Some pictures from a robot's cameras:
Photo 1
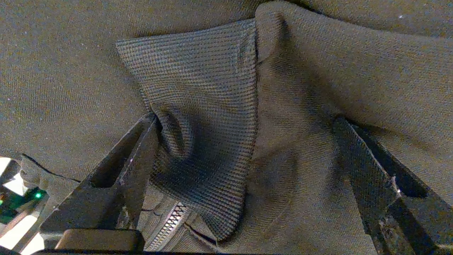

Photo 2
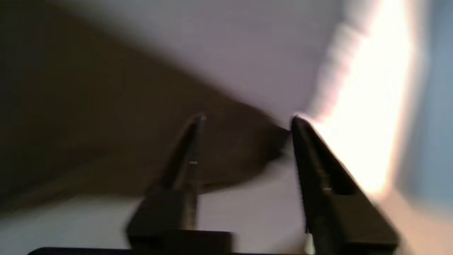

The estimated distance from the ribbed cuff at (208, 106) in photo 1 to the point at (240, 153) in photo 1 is 2.5cm.
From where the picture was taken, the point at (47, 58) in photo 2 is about 21.1cm away.
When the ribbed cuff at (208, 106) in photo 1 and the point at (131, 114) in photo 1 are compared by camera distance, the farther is the point at (131, 114) in photo 1.
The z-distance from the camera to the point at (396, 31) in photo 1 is 8.9cm.
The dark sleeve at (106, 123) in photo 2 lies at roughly 24.8cm from the camera.
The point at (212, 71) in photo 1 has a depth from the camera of 10.1cm.
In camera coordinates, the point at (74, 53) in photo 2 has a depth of 22.8cm.
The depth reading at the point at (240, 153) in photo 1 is 10.3cm.
